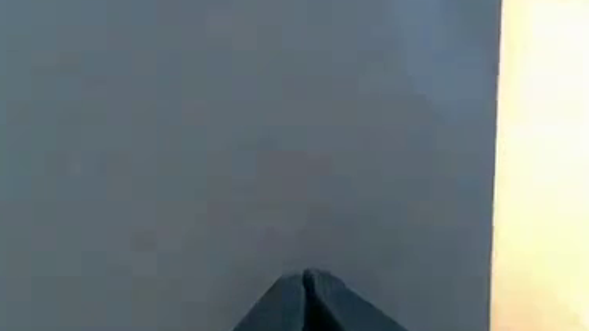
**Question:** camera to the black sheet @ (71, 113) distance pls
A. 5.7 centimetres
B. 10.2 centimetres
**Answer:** B.

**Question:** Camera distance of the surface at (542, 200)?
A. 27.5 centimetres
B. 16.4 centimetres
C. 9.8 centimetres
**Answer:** C.

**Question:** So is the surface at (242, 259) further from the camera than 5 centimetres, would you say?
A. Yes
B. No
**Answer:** A.

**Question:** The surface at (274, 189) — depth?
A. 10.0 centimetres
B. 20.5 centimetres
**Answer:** A.

